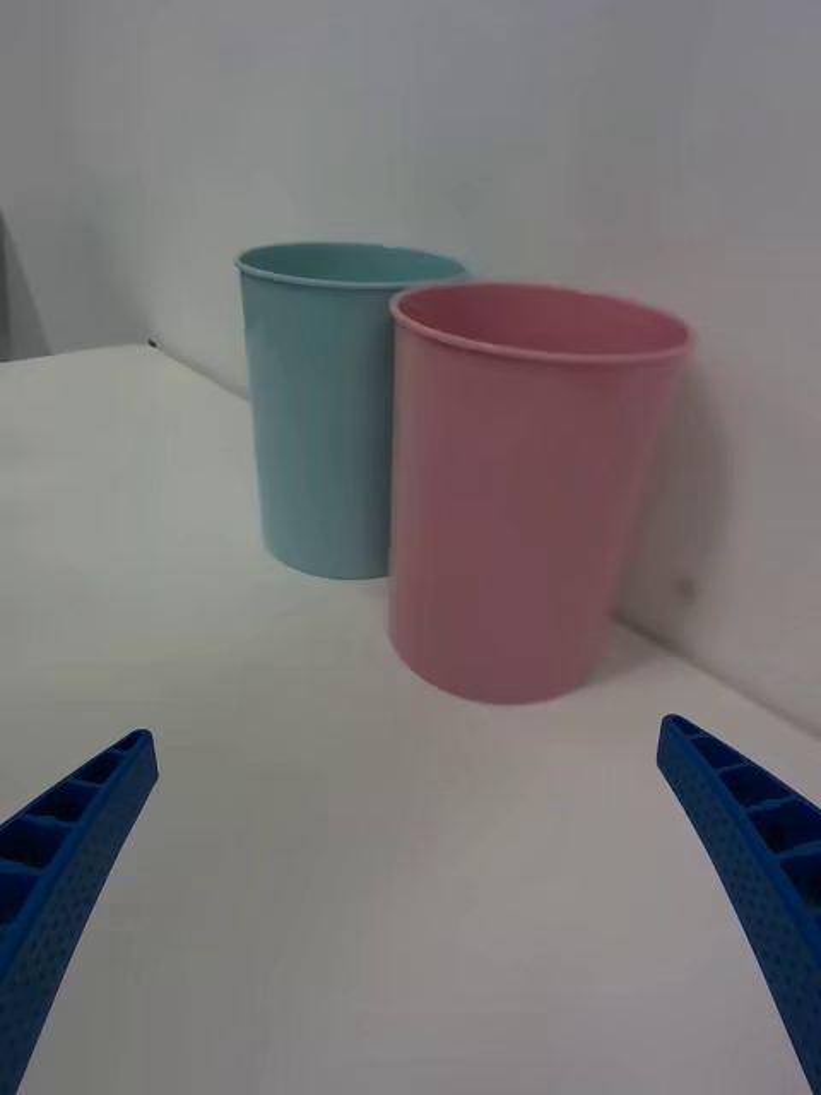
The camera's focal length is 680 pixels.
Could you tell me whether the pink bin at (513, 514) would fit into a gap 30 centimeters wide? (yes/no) yes
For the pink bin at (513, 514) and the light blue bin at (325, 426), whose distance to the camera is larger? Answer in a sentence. Ranking the pink bin at (513, 514) and the light blue bin at (325, 426) by depth, the farther comes out as the light blue bin.
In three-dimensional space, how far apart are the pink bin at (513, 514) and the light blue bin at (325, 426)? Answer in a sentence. As the crow flies, the pink bin at (513, 514) to the light blue bin at (325, 426) is 6.4 inches.
